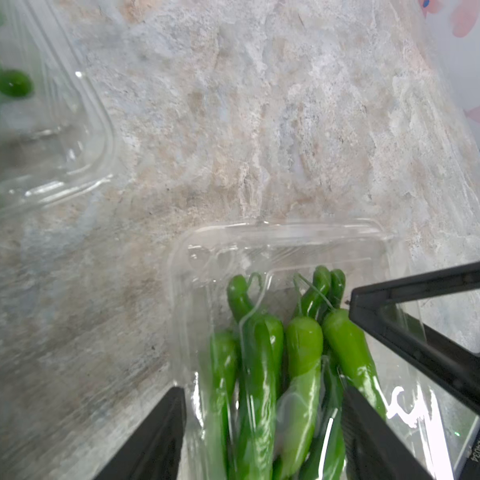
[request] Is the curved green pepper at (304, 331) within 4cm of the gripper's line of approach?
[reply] Yes.
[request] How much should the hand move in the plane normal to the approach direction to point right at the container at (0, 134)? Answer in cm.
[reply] Left by 11.8cm, up by 7.5cm.
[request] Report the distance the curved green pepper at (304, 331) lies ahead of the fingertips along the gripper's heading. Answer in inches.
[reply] 1.8in.
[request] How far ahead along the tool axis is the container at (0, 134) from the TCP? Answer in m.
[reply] 0.066m.
